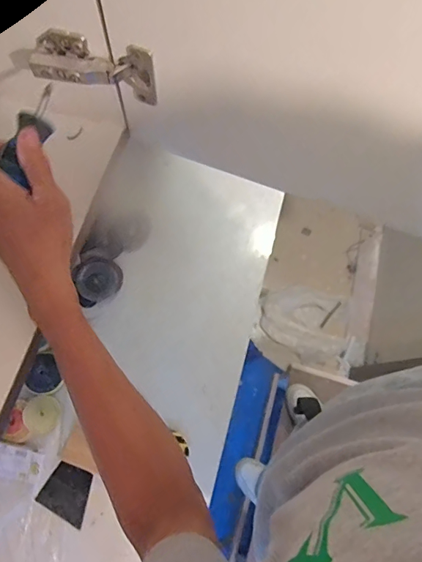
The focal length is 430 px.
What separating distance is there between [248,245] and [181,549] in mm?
899

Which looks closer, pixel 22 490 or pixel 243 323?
pixel 22 490

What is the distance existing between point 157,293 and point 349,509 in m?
0.866

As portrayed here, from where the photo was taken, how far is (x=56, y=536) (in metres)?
0.871

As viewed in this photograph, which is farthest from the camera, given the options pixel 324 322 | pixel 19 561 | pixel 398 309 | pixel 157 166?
pixel 324 322

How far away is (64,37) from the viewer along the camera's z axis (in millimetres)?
383

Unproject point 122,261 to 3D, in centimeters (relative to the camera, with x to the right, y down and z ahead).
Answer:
(-22.2, -4.9, 106.9)

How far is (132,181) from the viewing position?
1.070m

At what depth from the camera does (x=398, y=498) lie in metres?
0.213

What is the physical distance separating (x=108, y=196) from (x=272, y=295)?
1.138 meters

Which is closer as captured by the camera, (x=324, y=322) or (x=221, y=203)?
(x=221, y=203)

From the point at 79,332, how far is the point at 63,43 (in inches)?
10.44

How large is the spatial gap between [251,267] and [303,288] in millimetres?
964

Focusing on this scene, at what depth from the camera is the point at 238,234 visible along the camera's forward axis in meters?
1.137

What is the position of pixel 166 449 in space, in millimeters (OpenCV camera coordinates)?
(-39, 150, 378)

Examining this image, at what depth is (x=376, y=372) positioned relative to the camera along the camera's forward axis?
151.3cm

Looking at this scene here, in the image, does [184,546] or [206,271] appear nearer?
[184,546]

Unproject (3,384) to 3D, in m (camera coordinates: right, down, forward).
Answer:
(-0.187, 0.093, 0.382)

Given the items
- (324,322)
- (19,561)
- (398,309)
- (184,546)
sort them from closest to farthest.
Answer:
(184,546) < (19,561) < (398,309) < (324,322)

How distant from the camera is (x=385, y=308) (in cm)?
185.8

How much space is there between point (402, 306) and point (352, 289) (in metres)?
0.336

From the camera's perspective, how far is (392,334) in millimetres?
1853

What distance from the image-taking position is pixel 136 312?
3.400 ft
